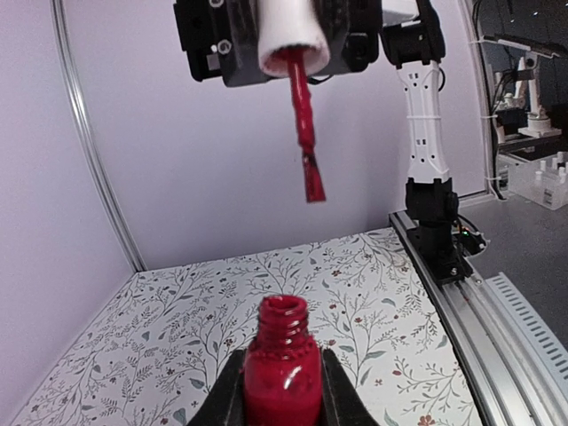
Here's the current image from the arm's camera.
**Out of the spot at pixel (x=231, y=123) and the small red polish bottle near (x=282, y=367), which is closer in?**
The small red polish bottle near (x=282, y=367) is nearer the lens.

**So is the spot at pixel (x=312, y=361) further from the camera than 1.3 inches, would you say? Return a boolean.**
true

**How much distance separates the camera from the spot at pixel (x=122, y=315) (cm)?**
The spot at pixel (x=122, y=315) sits about 58.8 centimeters away.

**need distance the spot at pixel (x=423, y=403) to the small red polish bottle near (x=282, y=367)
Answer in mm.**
About 308 millimeters apart.

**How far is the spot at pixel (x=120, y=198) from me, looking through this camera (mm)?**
Approximately 785 millimeters.

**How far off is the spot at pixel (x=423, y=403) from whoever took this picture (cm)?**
Estimated at 25.8 centimeters.

